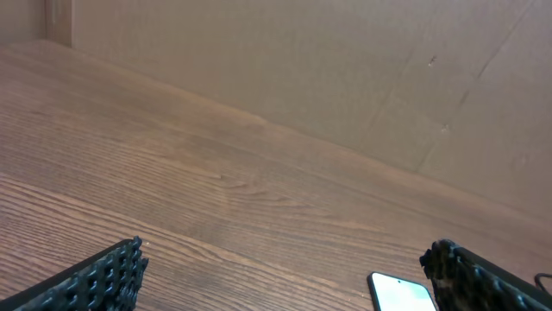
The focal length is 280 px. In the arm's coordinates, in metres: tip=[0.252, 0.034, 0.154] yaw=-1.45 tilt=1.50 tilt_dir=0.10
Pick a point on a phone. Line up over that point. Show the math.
Phone: pixel (395, 289)
Spot straight below the gripper: below the image
Offset right in the image ≈ 0.200 m
Offset up in the image ≈ 0.133 m
Image right, in the arm's axes = (cos(yaw), sin(yaw)) = (cos(-1.45), sin(-1.45)) = (0.121, -0.993)
Image up, in the arm's axes = (-sin(yaw), cos(yaw)) = (0.993, 0.121)
Move = offset right × image right + offset up × image up = 0.200 × (0.121, -0.993) + 0.133 × (0.993, 0.121) = (0.156, -0.183) m
Goal = tip + move = (0.252, 0.034) + (0.156, -0.183) = (0.408, -0.149) m
Length of the move = √(0.156² + (-0.183)²) = 0.240 m
Lined up already (within 0.02 m)? 0.240 ≥ 0.02, so no
